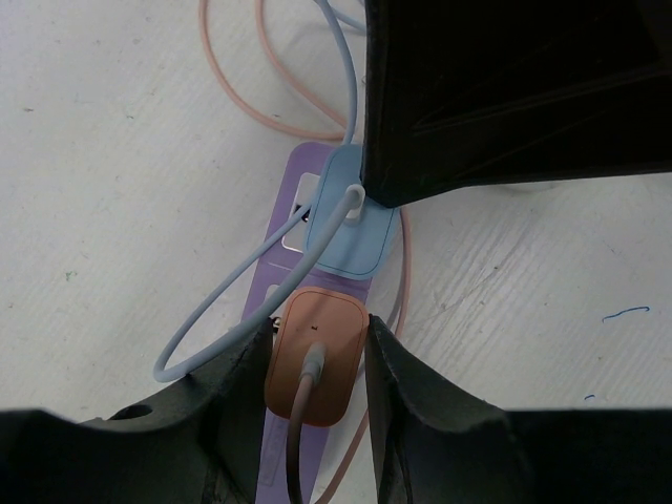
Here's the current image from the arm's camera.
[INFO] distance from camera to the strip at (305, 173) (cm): 17.4
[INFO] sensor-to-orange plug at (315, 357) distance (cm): 12.3
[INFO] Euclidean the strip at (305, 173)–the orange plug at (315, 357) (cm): 8.3
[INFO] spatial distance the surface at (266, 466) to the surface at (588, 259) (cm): 17.7
